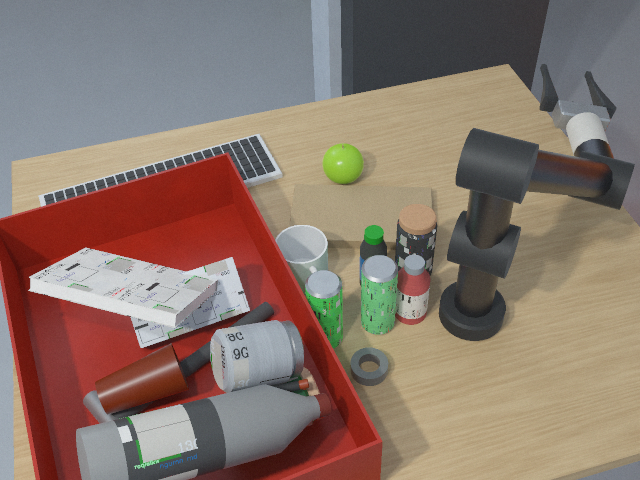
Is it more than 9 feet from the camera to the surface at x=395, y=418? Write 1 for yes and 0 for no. 0
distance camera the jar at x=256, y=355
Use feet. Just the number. 3.2
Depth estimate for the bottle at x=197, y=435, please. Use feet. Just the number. 2.9
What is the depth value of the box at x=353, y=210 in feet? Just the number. 4.4
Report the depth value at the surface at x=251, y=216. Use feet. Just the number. 4.2
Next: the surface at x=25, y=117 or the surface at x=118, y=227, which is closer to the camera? surface at x=118, y=227
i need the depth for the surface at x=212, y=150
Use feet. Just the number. 4.9
